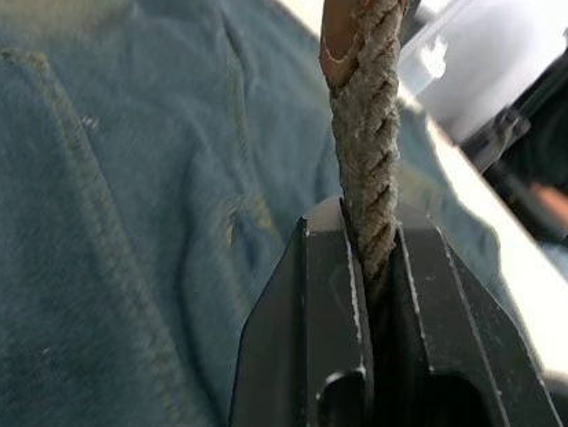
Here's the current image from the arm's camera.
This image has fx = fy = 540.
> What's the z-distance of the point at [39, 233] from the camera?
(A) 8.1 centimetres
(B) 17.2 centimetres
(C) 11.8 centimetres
B
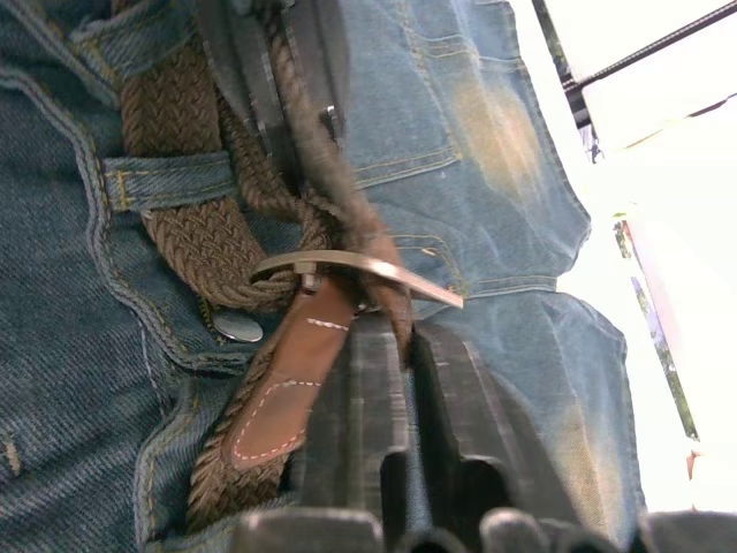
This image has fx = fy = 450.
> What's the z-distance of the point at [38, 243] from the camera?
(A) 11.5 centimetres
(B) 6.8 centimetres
A
